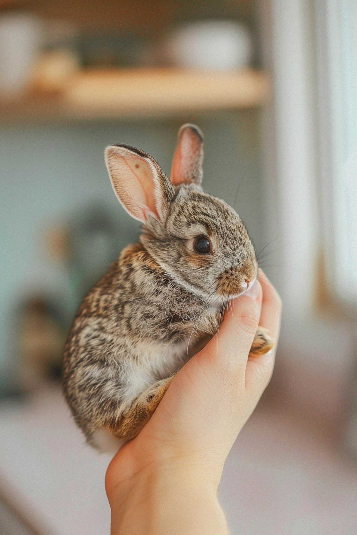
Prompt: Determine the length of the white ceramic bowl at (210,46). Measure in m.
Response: About 0.15 metres.

